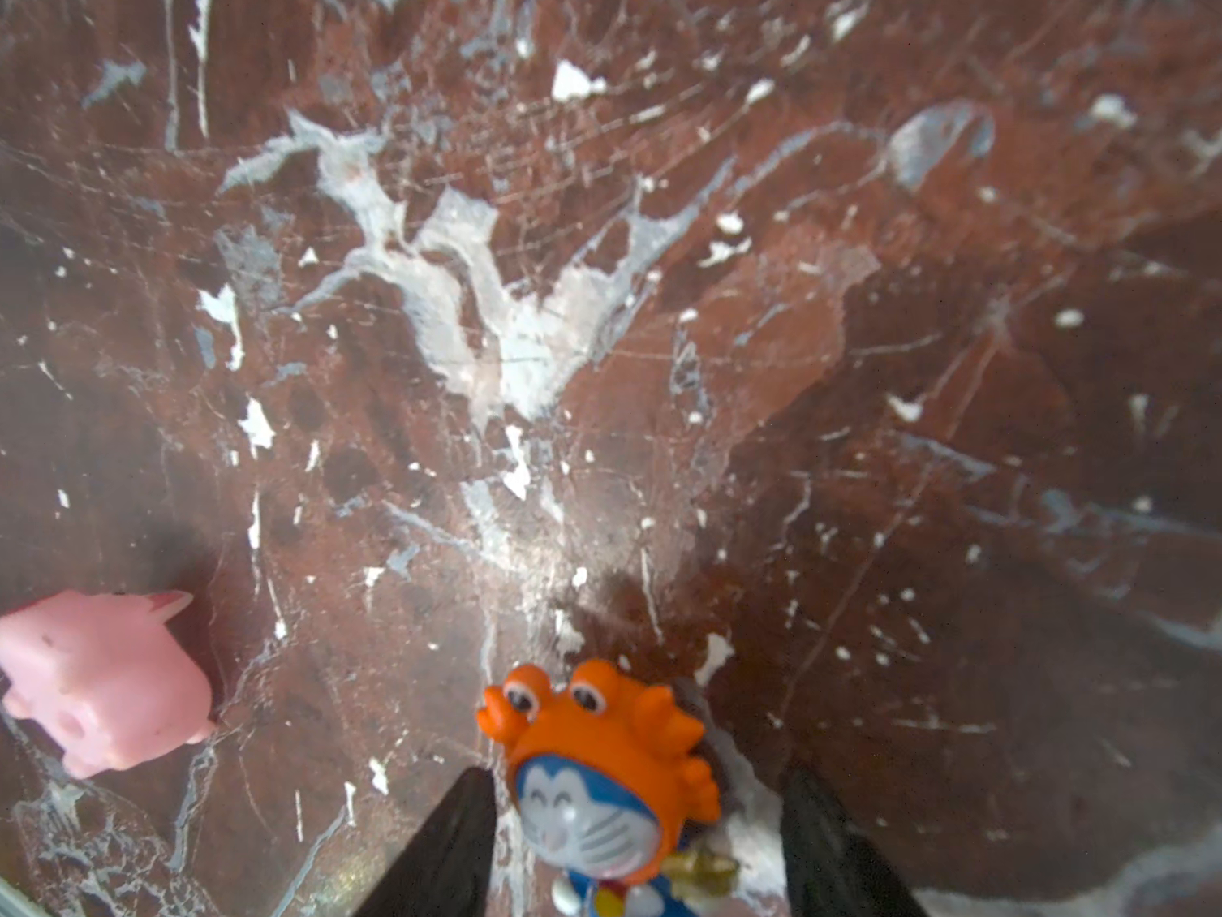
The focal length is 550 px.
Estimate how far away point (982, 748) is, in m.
0.084
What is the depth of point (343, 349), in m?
0.109
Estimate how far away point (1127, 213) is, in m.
0.066
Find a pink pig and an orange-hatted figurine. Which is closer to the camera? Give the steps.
Pink pig: at (112, 687), depth ≈ 12.3 cm
Orange-hatted figurine: at (610, 785), depth ≈ 8.2 cm
Compare the depths: 8.2 < 12.3
Answer: orange-hatted figurine
